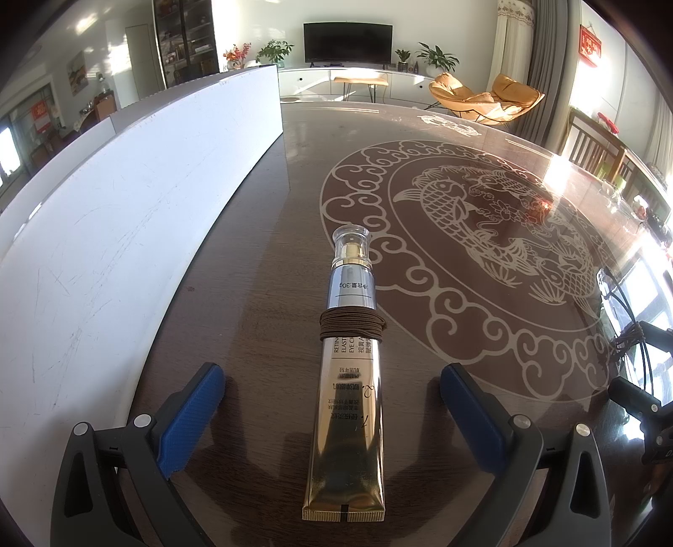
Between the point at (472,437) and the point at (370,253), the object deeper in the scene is the point at (370,253).
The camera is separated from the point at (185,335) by 5 inches.
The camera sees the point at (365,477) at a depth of 3 inches.
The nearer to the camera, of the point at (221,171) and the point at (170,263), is the point at (170,263).
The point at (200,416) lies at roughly 3 inches from the camera.
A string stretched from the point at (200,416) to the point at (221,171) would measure 7 inches.
